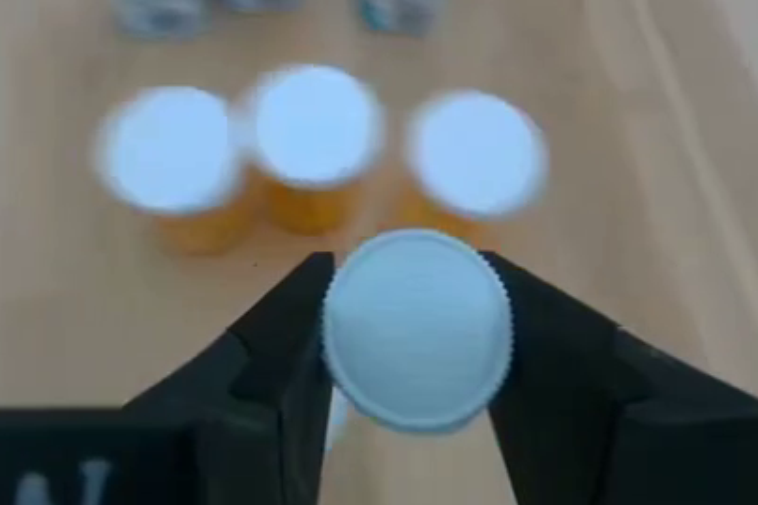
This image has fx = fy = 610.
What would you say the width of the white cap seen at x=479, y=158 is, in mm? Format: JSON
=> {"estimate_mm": 48}
